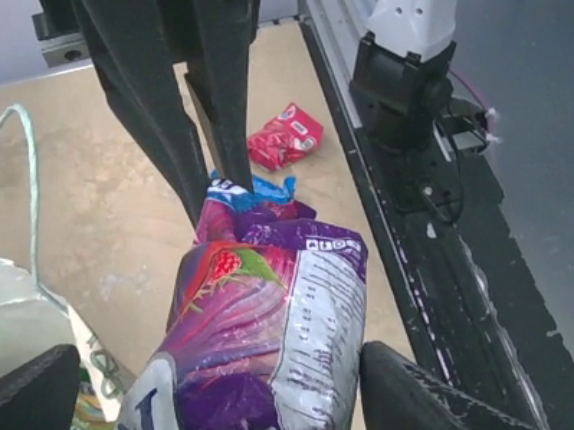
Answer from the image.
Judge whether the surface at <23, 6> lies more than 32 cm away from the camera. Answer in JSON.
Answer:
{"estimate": true}
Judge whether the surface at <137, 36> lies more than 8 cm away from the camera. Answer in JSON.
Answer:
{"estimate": true}
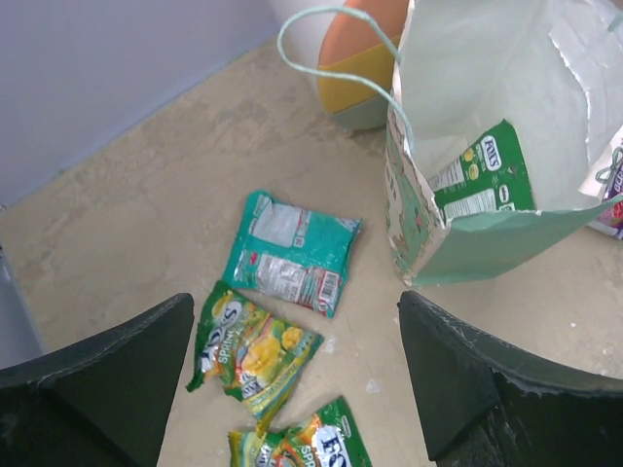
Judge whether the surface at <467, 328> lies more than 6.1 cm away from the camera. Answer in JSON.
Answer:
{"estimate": true}
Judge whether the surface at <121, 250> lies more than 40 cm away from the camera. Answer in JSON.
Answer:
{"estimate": true}
